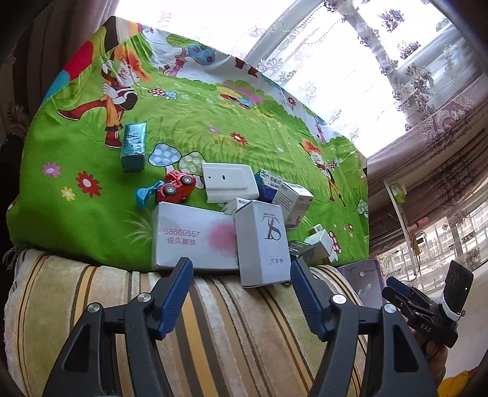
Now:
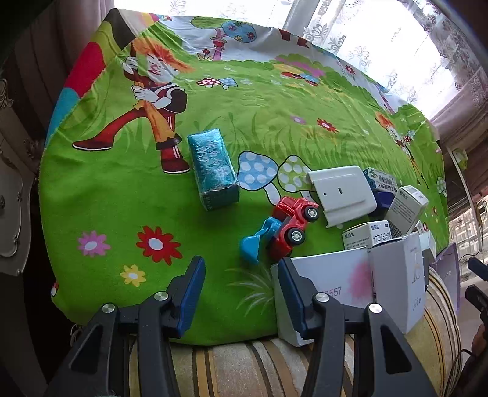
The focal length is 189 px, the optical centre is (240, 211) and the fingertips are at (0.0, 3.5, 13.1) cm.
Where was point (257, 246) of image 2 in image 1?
[144, 194]
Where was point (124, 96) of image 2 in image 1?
[96, 88]
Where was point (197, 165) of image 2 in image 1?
[124, 141]
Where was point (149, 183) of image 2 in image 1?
[94, 148]
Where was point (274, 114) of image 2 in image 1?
[194, 123]
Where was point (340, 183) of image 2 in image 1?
[225, 173]
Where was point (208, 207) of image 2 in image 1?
[124, 168]
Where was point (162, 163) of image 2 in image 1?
[106, 139]
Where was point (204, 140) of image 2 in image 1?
[134, 128]
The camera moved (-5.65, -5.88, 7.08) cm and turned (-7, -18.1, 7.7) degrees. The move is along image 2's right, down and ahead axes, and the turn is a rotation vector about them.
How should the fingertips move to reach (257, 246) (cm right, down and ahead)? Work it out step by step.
Same point in image 1: (144, 194)
Lens distortion: small
Without the rotation = (144, 194) rotated by (7, 18.1, -7.7) degrees = (207, 181)
Disparity in y = 181 - 246 = -65 px
Pixels from centre = 181 - 211 = -30 px
Depth = (focal length * move down - pixels from centre * move ahead) / disparity = (189 * (-5.88) - (-30) * 7.08) / (-65) = (-1111.32 - (-212.4)) / (-65) = -898.92 / (-65) = 13.8 cm
Right of the camera = (x - centre x) * depth / focal length = (257 - 240) * 13.8 / 189 = 1.2 cm
Down from the camera = (y - centre y) * depth / focal length = (246 - 211) * 13.8 / 189 = 2.6 cm
Offset = (right, down, depth) - fingertips = (1.2, 2.6, 13.8) - (0.0, 3.5, 13.1) = (1.2, -0.9, 0.7) cm
If I closed now, would that point be between the fingertips? maybe
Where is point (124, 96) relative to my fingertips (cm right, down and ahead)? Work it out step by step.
Same point in image 1: (96, 88)
Lens distortion: too large to triangulate
Estimated depth ~ 15.8 cm
Right of the camera ~ -13.6 cm
Down from the camera ~ -13.4 cm
Offset = (right, down, depth) - fingertips = (-13.6, -13.4, 15.8) - (0.0, 3.5, 13.1) = (-13.6, -16.9, 2.7) cm
If I closed now, would that point be between the fingertips? no
